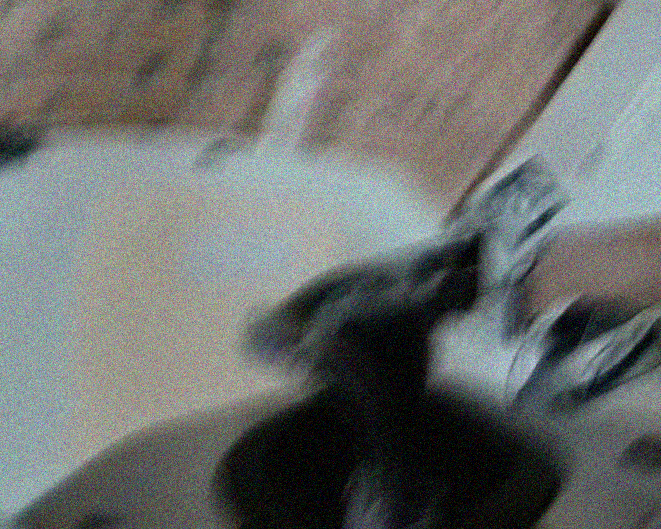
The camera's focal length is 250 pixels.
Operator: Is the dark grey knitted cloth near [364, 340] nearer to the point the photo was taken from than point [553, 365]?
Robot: yes
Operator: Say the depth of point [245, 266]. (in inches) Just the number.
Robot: 11.1
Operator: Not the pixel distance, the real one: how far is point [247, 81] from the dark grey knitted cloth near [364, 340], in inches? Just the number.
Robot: 20.3
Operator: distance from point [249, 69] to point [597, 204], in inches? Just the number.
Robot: 77.3
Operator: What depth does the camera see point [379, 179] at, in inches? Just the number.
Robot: 22.9
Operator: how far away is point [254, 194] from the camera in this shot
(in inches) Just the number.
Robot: 14.6
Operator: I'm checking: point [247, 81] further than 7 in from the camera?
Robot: yes
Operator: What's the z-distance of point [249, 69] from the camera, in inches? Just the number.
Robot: 15.0
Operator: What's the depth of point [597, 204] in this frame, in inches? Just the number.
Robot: 39.7
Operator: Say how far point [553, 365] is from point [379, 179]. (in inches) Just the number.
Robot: 26.8
